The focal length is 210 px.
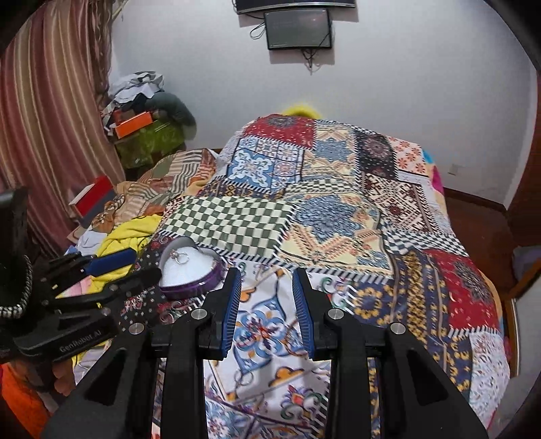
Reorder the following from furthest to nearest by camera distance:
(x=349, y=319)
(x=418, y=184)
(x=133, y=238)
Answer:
(x=418, y=184) → (x=133, y=238) → (x=349, y=319)

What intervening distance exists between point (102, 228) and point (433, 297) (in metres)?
1.004

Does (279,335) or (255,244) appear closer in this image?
(279,335)

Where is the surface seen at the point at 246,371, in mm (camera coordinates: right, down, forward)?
(-20, 171, 196)

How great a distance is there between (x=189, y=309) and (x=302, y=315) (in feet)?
0.724

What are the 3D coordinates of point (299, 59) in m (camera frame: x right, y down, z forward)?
(0.226, -1.044, 1.015)

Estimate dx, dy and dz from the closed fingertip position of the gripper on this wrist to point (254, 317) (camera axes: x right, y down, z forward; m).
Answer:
(-0.013, 0.085, 0.123)

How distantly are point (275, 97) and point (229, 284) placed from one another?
4.814ft

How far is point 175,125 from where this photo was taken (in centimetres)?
148.4

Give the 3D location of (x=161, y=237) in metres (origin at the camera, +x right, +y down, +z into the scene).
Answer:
(-0.193, 0.027, 0.360)

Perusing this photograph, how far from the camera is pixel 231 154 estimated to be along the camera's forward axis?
2.036ft

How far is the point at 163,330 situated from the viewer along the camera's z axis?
0.070 metres

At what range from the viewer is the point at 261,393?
0.568 ft

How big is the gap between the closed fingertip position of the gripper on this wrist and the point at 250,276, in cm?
17.2

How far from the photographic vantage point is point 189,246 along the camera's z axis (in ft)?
1.084

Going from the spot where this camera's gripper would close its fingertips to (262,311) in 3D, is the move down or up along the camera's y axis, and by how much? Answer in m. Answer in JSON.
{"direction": "down", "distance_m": 0.080}

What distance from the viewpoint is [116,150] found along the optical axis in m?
1.350

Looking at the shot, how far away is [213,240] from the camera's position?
0.346 meters

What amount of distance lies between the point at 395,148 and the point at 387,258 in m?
0.528

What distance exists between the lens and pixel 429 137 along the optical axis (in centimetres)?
105.0

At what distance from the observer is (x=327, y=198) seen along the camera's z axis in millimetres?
384

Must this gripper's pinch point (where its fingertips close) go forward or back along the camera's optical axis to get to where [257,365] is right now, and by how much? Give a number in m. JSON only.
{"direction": "forward", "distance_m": 0.073}

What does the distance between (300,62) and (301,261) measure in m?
1.323

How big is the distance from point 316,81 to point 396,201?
104.3cm

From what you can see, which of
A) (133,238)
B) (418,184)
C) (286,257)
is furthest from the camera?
(418,184)

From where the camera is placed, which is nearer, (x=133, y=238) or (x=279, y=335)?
(x=279, y=335)
